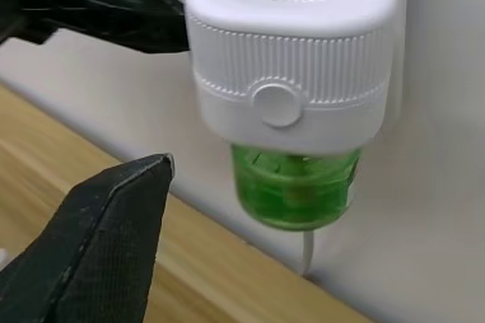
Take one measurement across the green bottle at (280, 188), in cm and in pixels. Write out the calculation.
Physical size: about 4.0 cm
Edges: (237, 187), (350, 191)
Size in pixels = sqrt((350 - 237)^2 + (191 - 187)^2) = 113 px
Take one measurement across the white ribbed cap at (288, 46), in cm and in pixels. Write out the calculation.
Physical size: about 5.0 cm
Edges: (191, 42), (391, 51)
Size in pixels = sqrt((391 - 191)^2 + (51 - 42)^2) = 200 px
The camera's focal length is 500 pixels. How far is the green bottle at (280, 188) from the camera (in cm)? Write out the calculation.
Depth = focal length * physical size / size in pixels = 500 * 4.0 / 113 = 17.7 cm
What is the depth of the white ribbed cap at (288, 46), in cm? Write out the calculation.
Depth = focal length * physical size / size in pixels = 500 * 5.0 / 200 = 12.5 cm
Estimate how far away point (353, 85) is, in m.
0.12
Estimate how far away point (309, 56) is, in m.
0.12
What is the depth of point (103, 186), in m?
0.08
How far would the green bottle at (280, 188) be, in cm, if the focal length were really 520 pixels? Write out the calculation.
Depth = focal length * physical size / size in pixels = 520 * 4.0 / 113 = 18.4 cm
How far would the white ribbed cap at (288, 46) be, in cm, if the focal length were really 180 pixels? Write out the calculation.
Depth = focal length * physical size / size in pixels = 180 * 5.0 / 200 = 4.5 cm
